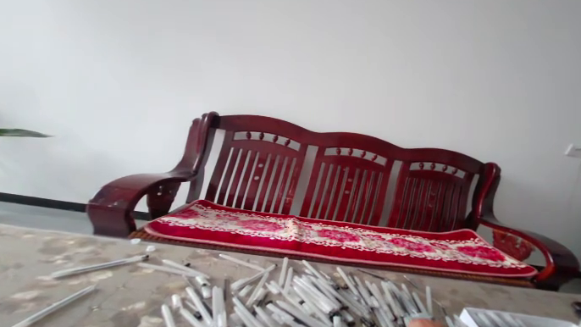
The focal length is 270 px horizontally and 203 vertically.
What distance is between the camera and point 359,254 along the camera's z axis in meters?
0.94

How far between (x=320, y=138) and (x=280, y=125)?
0.24m

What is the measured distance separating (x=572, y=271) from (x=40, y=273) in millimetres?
1621

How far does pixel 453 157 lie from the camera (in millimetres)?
1481

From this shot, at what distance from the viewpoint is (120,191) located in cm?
94.2

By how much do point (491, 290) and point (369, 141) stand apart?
1070 millimetres

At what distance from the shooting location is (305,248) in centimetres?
94.0

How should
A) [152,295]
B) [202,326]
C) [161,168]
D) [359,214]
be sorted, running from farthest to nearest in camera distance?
[161,168] → [359,214] → [152,295] → [202,326]

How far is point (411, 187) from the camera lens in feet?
4.73

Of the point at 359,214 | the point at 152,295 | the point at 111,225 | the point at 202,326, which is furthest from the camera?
the point at 359,214

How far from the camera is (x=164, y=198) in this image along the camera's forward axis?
122.6 centimetres

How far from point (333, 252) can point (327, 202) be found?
1.709ft

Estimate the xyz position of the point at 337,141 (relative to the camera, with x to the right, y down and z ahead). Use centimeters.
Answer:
(27.0, -16.3, 147.6)

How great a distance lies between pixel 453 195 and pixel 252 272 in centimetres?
137.4

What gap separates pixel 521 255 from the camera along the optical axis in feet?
3.50

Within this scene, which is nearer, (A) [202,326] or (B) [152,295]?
(A) [202,326]

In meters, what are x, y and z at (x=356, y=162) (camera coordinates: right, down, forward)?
(0.374, -0.009, 1.450)

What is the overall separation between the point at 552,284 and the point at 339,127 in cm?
141.2

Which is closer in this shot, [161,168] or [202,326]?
[202,326]

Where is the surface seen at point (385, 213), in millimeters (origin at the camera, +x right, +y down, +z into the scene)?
(533, 371, 1404)

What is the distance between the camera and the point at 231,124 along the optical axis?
152.0 centimetres

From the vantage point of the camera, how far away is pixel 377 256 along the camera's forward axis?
94.6cm
